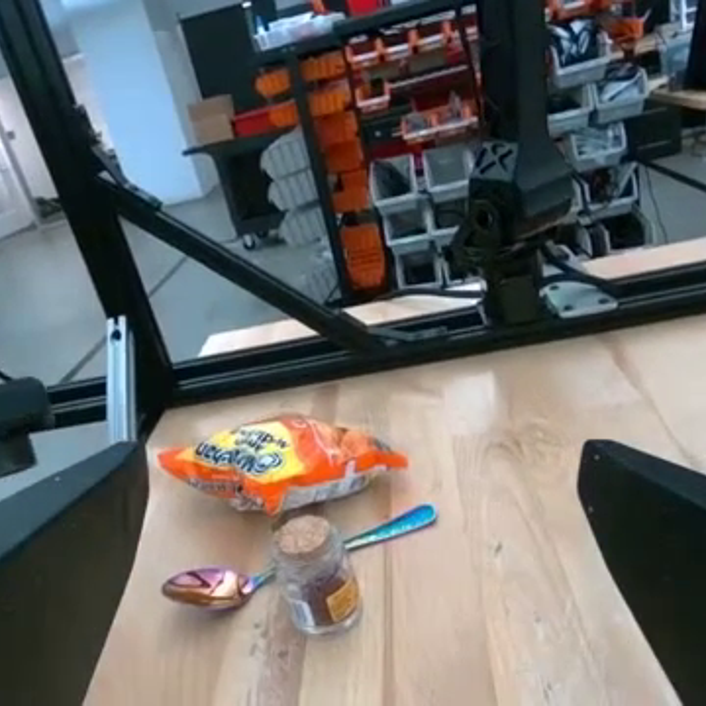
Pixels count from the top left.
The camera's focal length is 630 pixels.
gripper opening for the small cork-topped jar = 3.6 centimeters
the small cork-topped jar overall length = 6.1 centimeters
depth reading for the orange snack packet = 40.7 centimeters
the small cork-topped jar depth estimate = 32.2 centimeters
